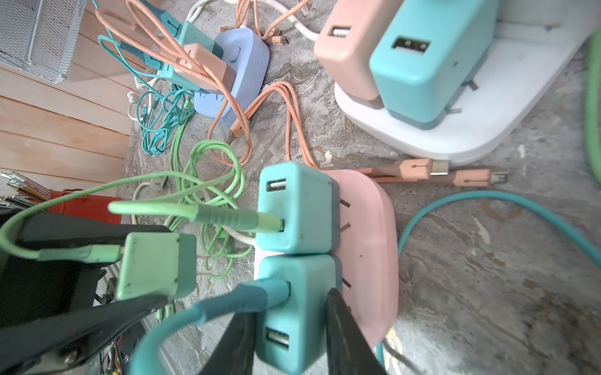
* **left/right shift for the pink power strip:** Right 4 cm.
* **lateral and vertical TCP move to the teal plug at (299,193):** Right 1 cm; up 4 cm.
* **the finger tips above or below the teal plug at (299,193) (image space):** Below.
